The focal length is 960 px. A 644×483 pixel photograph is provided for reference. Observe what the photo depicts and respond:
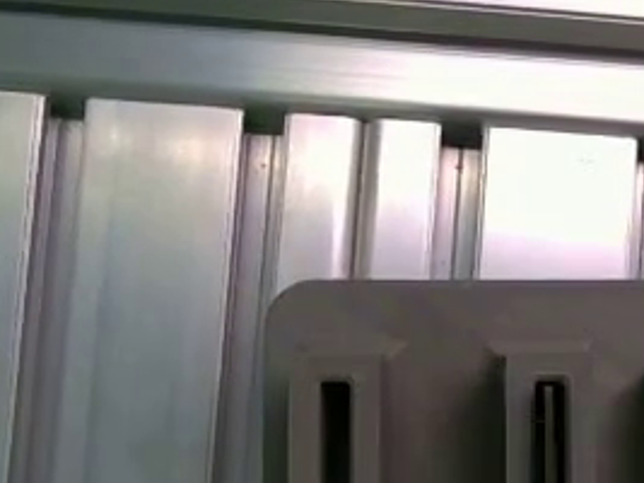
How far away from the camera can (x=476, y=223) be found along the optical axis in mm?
189

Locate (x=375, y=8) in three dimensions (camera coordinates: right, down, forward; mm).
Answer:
(11, -46, 196)

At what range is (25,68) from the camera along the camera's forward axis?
203mm

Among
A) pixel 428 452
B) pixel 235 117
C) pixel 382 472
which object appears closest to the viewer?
pixel 382 472

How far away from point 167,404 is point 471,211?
0.231 feet

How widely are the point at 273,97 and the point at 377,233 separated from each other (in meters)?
0.034

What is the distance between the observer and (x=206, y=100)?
0.199 metres

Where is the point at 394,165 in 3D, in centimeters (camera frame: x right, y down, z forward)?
(1.5, -1.5, 19.2)

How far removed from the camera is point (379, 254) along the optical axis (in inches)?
7.45

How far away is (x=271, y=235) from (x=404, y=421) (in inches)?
1.79

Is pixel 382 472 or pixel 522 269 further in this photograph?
pixel 522 269

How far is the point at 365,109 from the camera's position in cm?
19.5

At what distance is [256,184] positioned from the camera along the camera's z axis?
196 millimetres

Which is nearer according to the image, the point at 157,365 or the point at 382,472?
the point at 382,472

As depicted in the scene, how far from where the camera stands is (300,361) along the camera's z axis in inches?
7.04

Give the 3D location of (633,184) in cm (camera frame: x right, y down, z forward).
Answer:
(6.2, -1.2, 18.6)

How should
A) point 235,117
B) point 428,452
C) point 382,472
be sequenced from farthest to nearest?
point 235,117
point 428,452
point 382,472

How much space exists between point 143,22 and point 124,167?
29 millimetres

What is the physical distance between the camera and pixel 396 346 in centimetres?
16.9

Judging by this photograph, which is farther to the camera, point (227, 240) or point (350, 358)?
point (227, 240)

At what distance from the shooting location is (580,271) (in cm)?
18.3

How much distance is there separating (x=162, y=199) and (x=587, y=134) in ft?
0.278

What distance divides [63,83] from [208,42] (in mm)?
29
